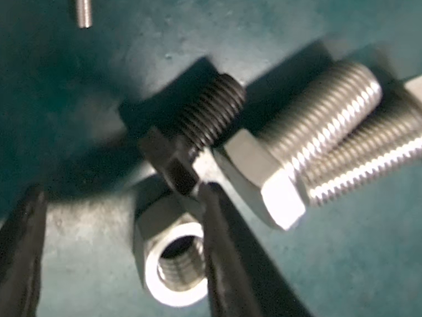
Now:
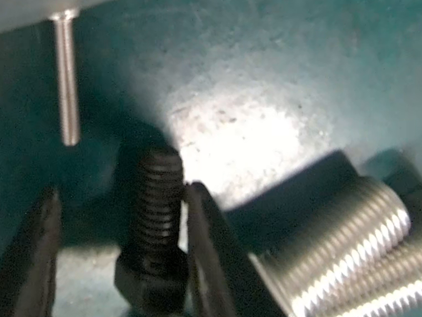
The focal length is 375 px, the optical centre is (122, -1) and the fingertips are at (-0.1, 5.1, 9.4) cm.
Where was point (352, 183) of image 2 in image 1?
[330, 67]
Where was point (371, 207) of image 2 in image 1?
[348, 82]
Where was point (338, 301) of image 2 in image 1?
[324, 170]
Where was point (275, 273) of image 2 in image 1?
[266, 143]
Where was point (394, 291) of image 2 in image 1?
[372, 159]
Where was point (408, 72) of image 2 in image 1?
out of view
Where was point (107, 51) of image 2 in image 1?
out of view
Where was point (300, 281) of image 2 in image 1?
[289, 148]
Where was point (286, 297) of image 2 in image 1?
[277, 159]
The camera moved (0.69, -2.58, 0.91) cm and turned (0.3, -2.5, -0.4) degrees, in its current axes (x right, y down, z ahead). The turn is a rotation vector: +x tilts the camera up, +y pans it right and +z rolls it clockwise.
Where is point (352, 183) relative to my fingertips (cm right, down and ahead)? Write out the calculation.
Match in image 1: (330, 67)
Lens distortion: small
With the camera's turn undone = (330, 67) rotated by (-0.3, 2.5, 0.4) degrees = (352, 72)
Disparity in y = 72 - 183 = -111 px
Pixels from centre = 72 - (-1) = 73 px
Depth = (focal length * move down - pixels from centre * move ahead) / disparity = (375 * (-2.58) - 73 * 0.91) / (-111) = (-967.5 - 66.43) / (-111) = -1033.93 / (-111) = 9.3 cm
Right of the camera: about 5.7 cm
Down from the camera: about 4.3 cm
Offset = (right, down, depth) - fingertips = (5.7, 4.3, 9.3) - (-0.1, 5.1, 9.4) = (5.8, -0.8, -0.1) cm
Between the fingers? no
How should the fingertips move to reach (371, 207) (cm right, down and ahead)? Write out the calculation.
Match in image 1: (348, 82)
Lens distortion: small
With the camera's turn undone = (348, 82) rotated by (-0.3, 2.5, 0.4) degrees = (371, 88)
Disparity in y = 88 - 207 = -119 px
Pixels from centre = 88 - (-1) = 89 px
Depth = (focal length * move down - pixels from centre * move ahead) / disparity = (375 * (-2.58) - 89 * 0.91) / (-119) = (-967.5 - 80.99) / (-119) = -1048.49 / (-119) = 8.8 cm
Right of the camera: about 5.9 cm
Down from the camera: about 4.6 cm
Offset = (right, down, depth) - fingertips = (5.9, 4.6, 8.8) - (-0.1, 5.1, 9.4) = (6.0, -0.5, -0.6) cm
Between the fingers? no
